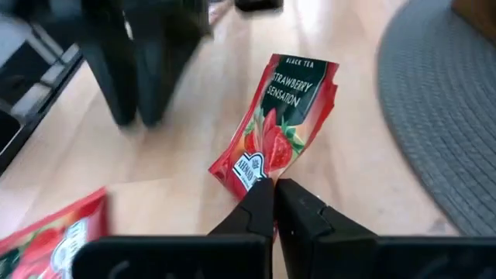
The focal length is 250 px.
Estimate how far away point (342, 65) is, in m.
0.180
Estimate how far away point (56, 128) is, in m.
0.208
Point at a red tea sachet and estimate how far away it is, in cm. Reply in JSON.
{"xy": [280, 116], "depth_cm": 11.7}
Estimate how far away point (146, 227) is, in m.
0.135
